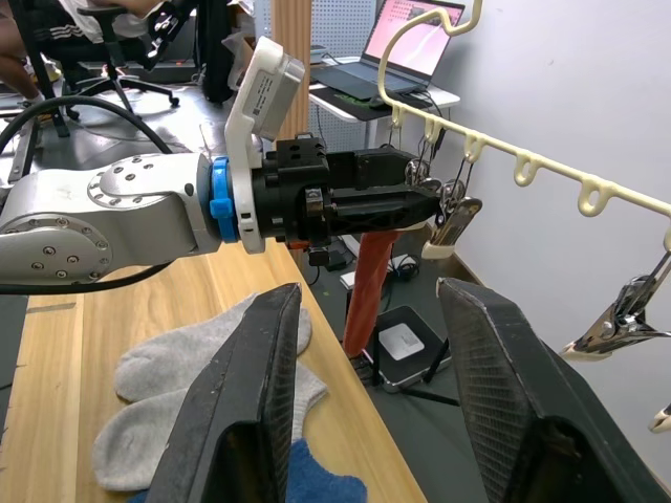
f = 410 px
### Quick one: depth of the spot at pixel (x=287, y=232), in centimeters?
24.4cm

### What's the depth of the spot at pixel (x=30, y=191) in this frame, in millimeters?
209mm

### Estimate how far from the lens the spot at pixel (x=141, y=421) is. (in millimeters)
321mm

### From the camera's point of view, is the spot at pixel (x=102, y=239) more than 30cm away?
nope

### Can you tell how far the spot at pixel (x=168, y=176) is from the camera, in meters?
0.219m

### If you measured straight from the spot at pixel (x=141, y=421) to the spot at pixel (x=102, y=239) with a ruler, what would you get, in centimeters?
18.2cm

